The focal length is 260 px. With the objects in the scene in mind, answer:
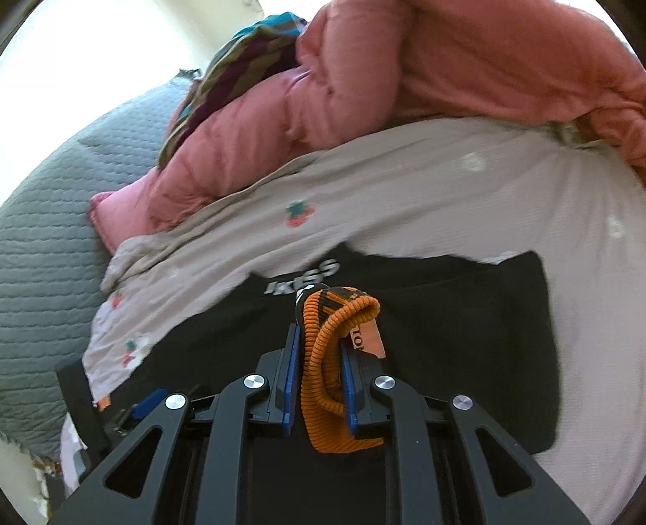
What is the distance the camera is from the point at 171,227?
1.812 ft

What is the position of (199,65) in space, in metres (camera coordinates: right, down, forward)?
(-0.989, -1.610, 1.434)

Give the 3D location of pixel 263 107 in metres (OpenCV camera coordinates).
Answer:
(-0.112, -0.296, 0.417)

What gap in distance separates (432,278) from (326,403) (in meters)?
0.186

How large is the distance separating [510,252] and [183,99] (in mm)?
832

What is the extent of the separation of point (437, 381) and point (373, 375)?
0.427 feet

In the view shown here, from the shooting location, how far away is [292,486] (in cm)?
15.6

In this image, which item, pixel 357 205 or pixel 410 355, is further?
pixel 357 205

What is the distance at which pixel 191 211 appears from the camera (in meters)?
0.514

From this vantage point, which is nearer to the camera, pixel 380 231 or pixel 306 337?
pixel 306 337

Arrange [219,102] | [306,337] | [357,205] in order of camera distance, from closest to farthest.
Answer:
1. [306,337]
2. [357,205]
3. [219,102]

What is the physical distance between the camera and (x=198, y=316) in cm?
35.4

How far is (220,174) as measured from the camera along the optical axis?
0.482m

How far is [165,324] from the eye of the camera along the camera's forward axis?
0.391 meters

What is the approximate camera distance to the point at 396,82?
0.357 meters

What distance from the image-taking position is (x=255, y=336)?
0.947ft

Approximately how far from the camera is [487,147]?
0.314 metres

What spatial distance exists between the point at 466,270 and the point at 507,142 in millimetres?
267

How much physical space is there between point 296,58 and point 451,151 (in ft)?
1.311

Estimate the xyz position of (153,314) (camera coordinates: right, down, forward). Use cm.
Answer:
(-33.5, 10.2, 41.9)

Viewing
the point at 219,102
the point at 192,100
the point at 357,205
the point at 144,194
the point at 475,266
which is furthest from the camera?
the point at 144,194

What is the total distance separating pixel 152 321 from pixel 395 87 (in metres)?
0.628
